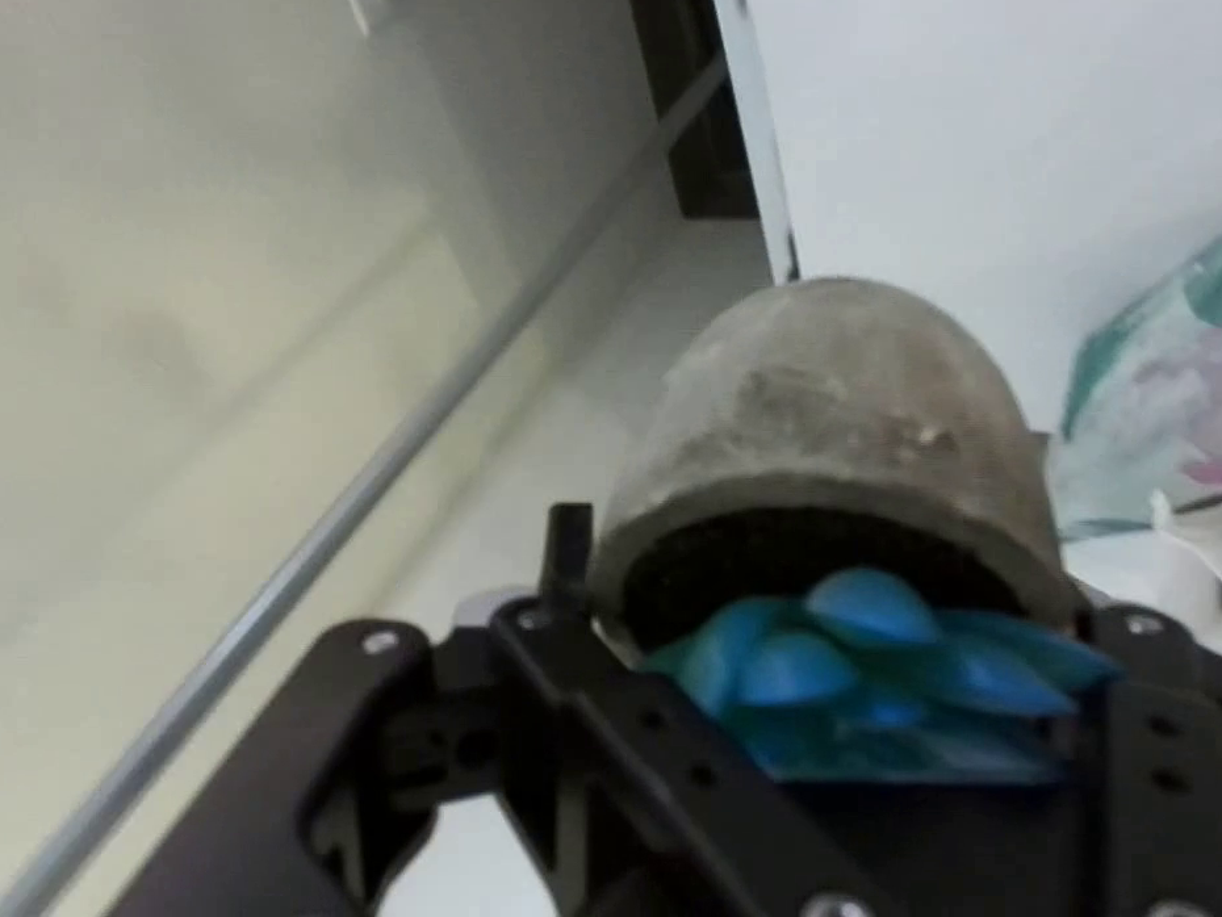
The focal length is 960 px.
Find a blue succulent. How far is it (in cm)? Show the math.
Location: (871, 689)
Opposite edges: (877, 780), (882, 571)
Apparent size = √((882 - 877)² + (780 - 571)²) = 209 px
Actual size ≈ 2.4 cm
Distance from the camera = focal length · actual size / apparent size = 960 · 2.4 / 209 = 11.0 cm
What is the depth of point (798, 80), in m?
0.449
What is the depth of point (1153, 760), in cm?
9.0
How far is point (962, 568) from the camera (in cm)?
11.5
